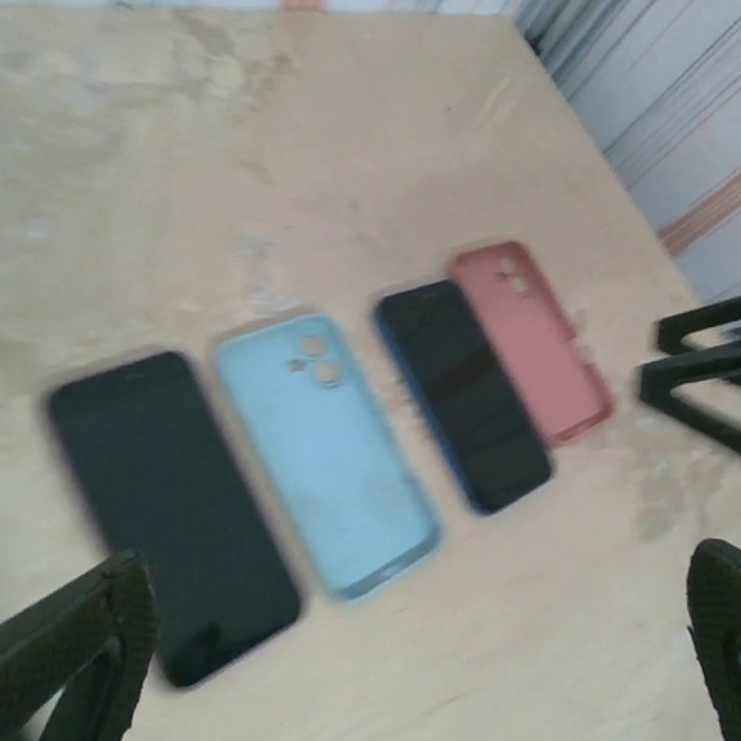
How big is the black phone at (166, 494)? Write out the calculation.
Actual size ≈ 14.4 cm
Endpoints: (108, 370), (242, 654)
Apparent size = √((242 - 108)² + (654 - 370)²) = 314 px
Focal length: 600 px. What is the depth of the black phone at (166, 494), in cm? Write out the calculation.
Depth = focal length × actual size / apparent size = 600 × 14.4 / 314 = 27.5 cm
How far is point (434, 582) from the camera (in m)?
0.323
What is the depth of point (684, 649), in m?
0.379
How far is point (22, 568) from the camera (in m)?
0.246
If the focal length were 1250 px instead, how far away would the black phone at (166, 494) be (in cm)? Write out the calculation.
Depth = focal length × actual size / apparent size = 1250 × 14.4 / 314 = 57.3 cm
